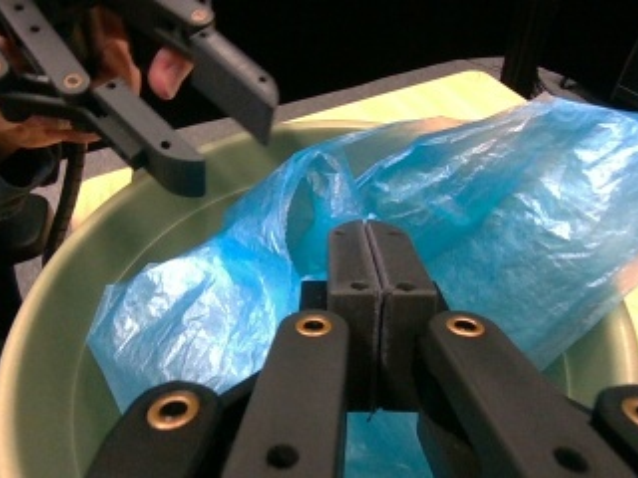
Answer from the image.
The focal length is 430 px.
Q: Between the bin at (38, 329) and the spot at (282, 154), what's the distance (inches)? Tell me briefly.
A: About 5.5 inches, straight-line.
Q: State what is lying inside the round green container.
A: A blue plastic bag is in the green container.
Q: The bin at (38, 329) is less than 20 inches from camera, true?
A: yes
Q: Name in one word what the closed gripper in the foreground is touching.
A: Bag
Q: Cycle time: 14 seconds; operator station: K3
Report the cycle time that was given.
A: The cycle time is 14 seconds.
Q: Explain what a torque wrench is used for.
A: A torque wrench is used to tighten a bolt or nut to a specific torque.
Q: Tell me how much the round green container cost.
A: Can't tell from the photo.
